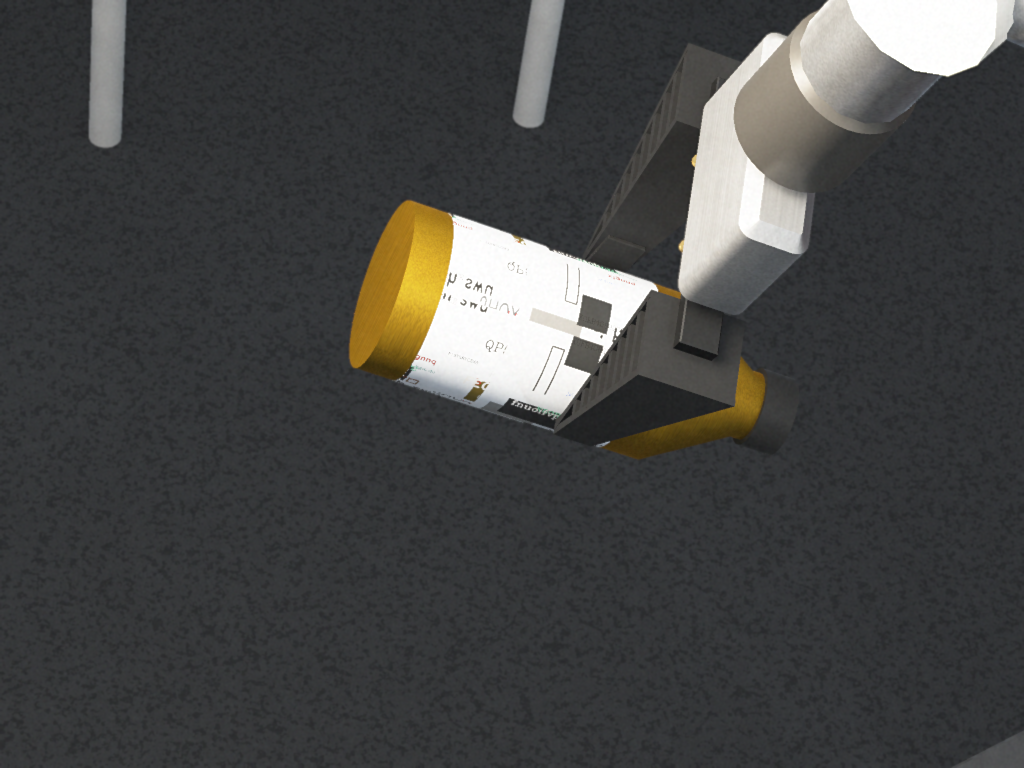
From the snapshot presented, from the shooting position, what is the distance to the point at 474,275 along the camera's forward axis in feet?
3.54

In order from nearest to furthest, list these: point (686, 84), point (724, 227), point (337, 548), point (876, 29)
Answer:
point (876, 29), point (724, 227), point (686, 84), point (337, 548)

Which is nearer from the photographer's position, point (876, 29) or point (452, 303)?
point (876, 29)

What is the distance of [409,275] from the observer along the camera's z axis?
107.2 centimetres

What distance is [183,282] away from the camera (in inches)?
101.04

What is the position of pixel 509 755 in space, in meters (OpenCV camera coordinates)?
(-0.002, 0.277, 2.281)

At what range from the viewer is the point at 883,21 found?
879mm

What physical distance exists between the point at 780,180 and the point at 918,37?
3.98 inches

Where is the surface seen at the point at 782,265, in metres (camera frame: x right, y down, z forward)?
(0.086, -0.038, 0.973)

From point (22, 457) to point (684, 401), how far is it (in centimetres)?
147.3

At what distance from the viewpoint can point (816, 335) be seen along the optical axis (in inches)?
102.95

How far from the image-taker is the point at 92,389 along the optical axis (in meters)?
2.47

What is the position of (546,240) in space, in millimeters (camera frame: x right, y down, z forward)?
(30, -124, 2653)

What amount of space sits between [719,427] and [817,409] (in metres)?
1.45

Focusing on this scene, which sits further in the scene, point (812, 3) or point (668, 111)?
point (812, 3)

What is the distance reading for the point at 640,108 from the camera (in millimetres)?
2782

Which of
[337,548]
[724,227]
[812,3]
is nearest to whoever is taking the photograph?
[724,227]

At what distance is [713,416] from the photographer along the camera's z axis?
111.6 cm

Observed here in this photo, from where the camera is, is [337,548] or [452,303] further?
[337,548]

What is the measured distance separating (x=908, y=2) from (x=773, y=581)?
1.58 meters

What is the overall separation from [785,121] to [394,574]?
1.47 m

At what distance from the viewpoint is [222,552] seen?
237.8 cm

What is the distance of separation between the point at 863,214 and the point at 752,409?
1.62m
